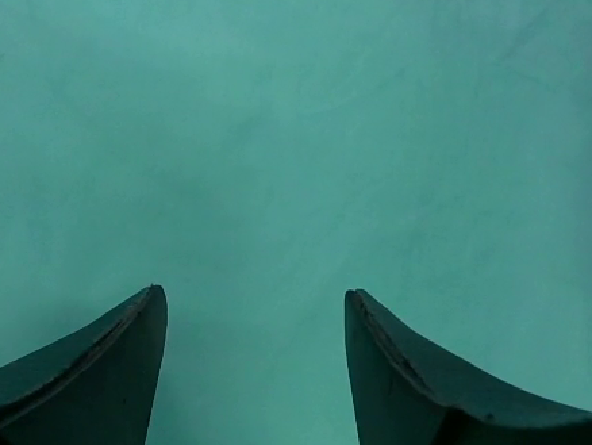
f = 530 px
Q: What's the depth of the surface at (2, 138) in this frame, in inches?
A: Approx. 7.7 inches
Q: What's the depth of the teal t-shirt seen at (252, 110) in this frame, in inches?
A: Approx. 10.1 inches
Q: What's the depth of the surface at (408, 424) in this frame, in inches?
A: Approx. 3.1 inches
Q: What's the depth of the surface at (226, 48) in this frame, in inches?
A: Approx. 10.0 inches
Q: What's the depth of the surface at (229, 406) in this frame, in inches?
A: Approx. 9.3 inches
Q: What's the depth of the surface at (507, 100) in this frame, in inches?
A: Approx. 14.6 inches
